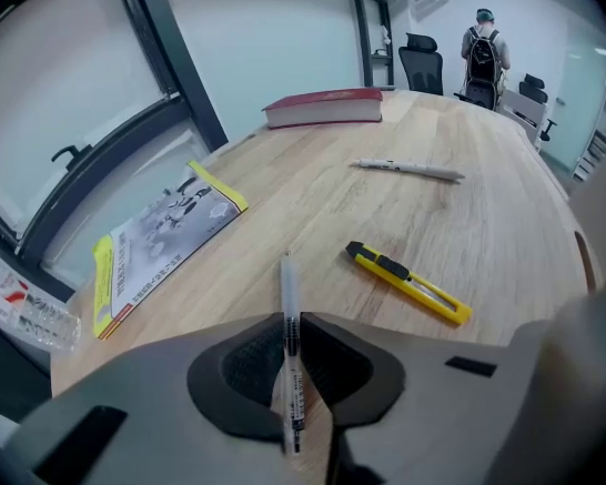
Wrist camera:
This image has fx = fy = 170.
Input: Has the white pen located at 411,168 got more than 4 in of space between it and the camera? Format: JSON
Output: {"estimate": true}
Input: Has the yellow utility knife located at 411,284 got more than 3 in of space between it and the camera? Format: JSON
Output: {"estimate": true}
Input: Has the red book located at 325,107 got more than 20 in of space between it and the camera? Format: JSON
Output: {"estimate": false}
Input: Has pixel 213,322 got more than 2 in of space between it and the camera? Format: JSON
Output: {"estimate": true}
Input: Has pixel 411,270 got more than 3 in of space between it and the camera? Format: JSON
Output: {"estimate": true}
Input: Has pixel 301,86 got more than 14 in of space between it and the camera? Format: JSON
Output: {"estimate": true}
